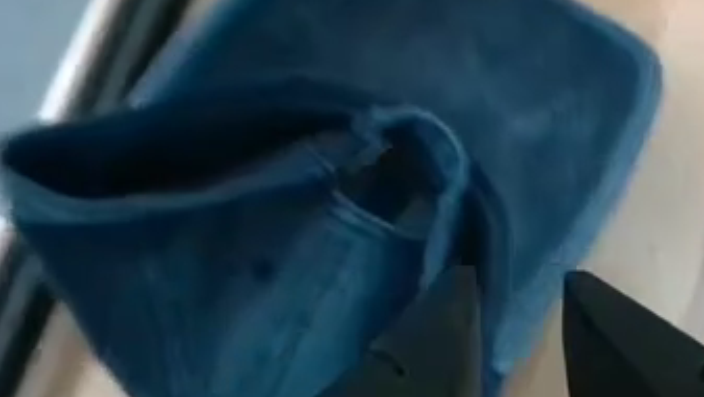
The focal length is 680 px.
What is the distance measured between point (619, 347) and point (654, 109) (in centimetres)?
14.6

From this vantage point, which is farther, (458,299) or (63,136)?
(63,136)

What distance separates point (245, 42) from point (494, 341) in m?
0.13

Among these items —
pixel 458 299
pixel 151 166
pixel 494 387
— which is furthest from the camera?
pixel 151 166

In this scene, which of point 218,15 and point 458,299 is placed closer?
point 458,299

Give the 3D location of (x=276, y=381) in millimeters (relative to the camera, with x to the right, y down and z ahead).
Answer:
(-24, 62, 239)

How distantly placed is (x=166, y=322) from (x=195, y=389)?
0.088 ft

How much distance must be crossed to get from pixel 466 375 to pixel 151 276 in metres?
0.20

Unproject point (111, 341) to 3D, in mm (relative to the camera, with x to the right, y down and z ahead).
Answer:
(-83, 50, 258)

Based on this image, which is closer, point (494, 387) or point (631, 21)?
point (494, 387)

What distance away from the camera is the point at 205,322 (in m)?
0.26

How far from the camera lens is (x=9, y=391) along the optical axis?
0.29m

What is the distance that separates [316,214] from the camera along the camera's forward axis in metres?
0.24

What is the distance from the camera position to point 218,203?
0.832 feet

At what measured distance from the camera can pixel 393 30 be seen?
0.830 ft

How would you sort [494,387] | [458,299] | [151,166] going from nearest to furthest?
1. [458,299]
2. [494,387]
3. [151,166]

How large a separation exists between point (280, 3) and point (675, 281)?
0.562ft

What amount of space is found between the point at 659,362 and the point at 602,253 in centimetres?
18.1

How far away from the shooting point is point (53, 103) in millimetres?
290

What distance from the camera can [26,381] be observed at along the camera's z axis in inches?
11.28

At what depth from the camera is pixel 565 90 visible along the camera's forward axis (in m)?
0.23

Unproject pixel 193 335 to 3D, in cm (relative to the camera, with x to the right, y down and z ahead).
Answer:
(-5.6, 5.0, 26.2)

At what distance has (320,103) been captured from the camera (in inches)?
9.89
